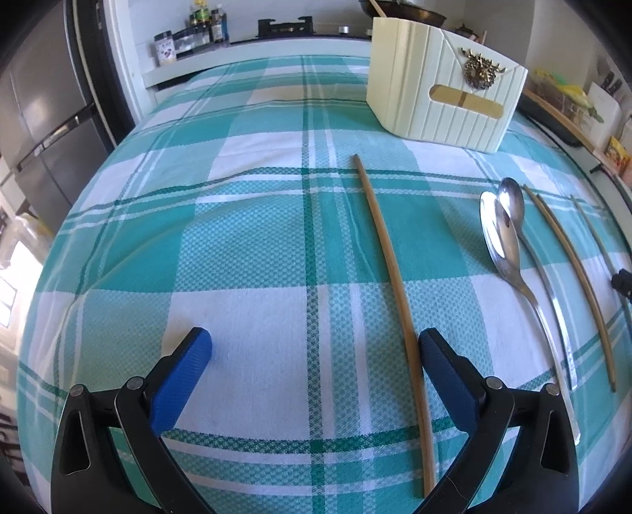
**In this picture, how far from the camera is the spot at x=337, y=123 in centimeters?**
22.6 cm

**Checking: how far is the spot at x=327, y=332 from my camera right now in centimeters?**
11.2 cm

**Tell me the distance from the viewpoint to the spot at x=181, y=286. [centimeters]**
12.5 cm

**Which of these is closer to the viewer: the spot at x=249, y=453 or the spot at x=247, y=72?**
The spot at x=249, y=453

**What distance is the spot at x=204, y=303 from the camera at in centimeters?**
12.0 cm

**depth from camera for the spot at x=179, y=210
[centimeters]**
15.7 cm

